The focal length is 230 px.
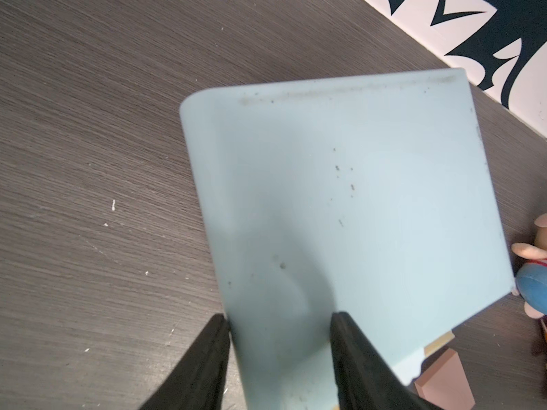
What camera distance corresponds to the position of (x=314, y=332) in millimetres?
95

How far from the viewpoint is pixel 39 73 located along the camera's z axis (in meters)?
0.206

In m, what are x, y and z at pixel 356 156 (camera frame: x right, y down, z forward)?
(0.040, -0.022, 0.110)

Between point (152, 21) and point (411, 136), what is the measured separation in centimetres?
27.7

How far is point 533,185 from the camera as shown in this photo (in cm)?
43.8

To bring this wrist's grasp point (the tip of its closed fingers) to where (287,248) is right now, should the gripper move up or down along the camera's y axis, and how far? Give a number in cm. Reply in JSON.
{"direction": "up", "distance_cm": 3.1}

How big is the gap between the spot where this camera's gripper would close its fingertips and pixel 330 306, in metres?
0.024

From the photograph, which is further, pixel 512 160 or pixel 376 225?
pixel 512 160

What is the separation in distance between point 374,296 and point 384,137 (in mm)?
73

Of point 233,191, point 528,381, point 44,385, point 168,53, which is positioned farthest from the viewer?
point 528,381

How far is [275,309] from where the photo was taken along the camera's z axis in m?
0.091

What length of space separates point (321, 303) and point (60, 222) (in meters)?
0.235

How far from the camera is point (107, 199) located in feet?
0.709

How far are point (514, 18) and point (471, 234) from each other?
0.419m

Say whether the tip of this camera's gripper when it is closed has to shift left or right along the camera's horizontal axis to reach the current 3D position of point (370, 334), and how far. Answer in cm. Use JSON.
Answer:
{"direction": "right", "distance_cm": 4.2}

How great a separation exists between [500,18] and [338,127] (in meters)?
0.448

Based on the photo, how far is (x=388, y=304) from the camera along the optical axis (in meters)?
0.109

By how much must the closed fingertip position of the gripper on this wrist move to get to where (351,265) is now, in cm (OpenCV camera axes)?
(3.4, -2.2, 0.7)

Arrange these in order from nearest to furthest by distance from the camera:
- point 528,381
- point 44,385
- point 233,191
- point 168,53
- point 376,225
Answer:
point 233,191, point 376,225, point 44,385, point 168,53, point 528,381

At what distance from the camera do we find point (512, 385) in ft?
1.230

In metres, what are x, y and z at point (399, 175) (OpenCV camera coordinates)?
(0.066, -0.015, 0.118)

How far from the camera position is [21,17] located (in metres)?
0.204

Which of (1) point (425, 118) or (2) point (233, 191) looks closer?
(2) point (233, 191)

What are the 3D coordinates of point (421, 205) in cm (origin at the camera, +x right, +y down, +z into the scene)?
(7.9, 0.0, 12.2)

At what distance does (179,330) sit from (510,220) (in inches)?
21.74

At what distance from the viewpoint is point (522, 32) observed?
13.42 inches

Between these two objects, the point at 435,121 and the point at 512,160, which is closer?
the point at 435,121
